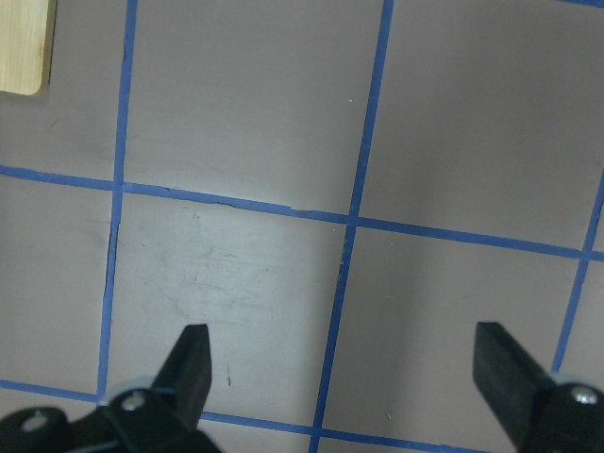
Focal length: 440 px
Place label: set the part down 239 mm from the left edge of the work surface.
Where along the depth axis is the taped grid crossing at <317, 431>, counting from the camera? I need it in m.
0.485 m
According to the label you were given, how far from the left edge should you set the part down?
239 mm
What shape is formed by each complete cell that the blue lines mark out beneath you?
Rectangle
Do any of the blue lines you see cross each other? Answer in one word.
Yes
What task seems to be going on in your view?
Unclear; nothing is being handled
